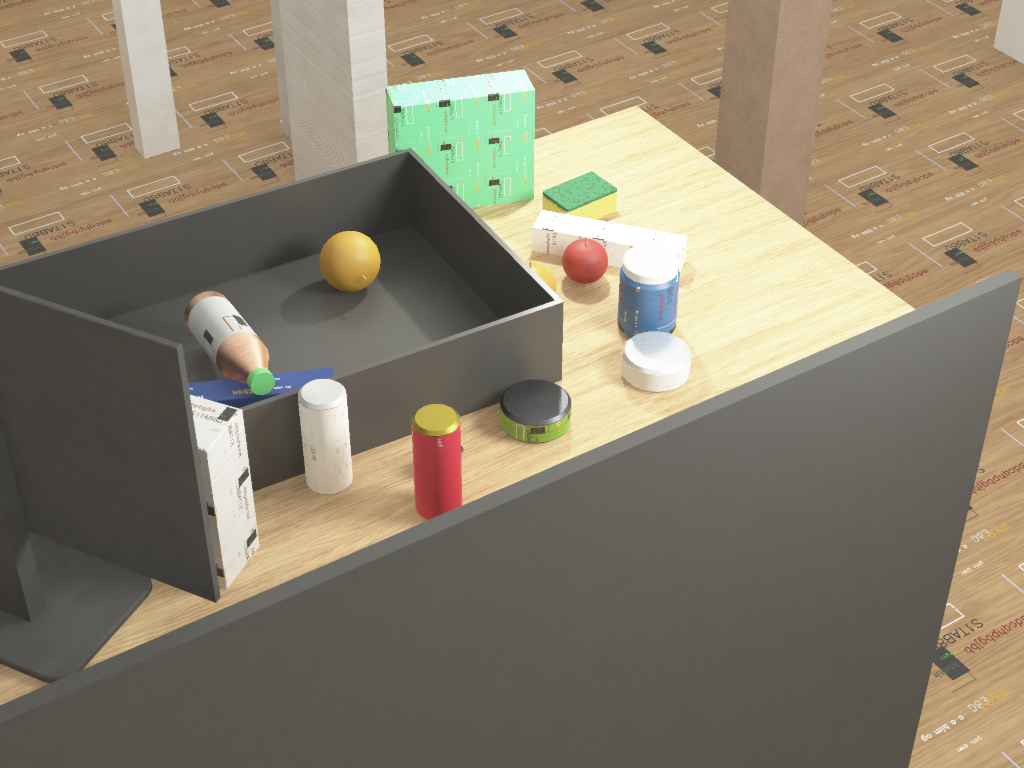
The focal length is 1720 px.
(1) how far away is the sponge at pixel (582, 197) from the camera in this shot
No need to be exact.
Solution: 2.4m
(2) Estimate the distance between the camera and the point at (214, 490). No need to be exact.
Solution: 1.8m
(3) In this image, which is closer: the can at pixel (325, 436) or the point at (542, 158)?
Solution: the can at pixel (325, 436)
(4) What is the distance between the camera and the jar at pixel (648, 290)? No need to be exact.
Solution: 2.1m
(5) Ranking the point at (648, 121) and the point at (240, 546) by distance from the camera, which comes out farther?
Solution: the point at (648, 121)
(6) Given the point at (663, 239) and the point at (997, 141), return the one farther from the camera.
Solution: the point at (997, 141)
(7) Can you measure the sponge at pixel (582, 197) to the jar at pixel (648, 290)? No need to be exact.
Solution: 0.3m
